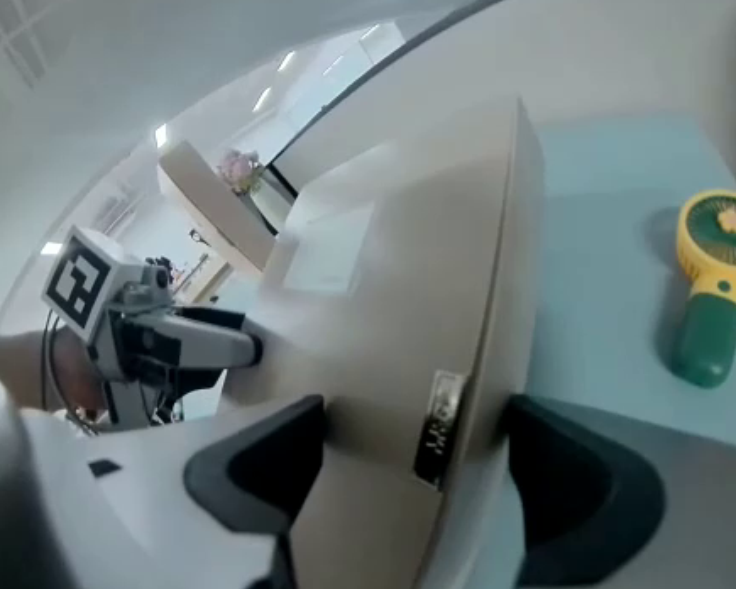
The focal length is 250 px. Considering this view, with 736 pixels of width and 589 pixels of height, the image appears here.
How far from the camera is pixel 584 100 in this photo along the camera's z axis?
26.9 centimetres

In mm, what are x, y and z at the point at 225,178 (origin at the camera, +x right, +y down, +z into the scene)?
(-369, -283, 580)

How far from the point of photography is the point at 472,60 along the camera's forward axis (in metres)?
0.336

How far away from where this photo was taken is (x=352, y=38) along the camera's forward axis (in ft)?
13.029

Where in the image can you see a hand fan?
(719,286)

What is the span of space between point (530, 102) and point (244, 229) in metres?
0.570

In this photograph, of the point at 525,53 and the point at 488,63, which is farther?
the point at 488,63

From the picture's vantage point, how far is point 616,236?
0.531ft

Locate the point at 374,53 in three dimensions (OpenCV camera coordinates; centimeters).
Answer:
(-6.0, -522.4, 418.5)

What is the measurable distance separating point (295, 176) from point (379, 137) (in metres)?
0.580

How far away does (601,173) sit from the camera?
0.691ft

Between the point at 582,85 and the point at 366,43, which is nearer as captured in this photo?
the point at 582,85

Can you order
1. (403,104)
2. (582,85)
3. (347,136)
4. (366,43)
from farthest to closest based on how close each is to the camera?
1. (366,43)
2. (347,136)
3. (403,104)
4. (582,85)

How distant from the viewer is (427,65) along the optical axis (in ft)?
1.295

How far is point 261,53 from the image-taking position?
2.360 metres

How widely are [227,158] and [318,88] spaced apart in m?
6.997

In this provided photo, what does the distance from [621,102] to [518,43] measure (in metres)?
0.211

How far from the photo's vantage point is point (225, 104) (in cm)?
477.9
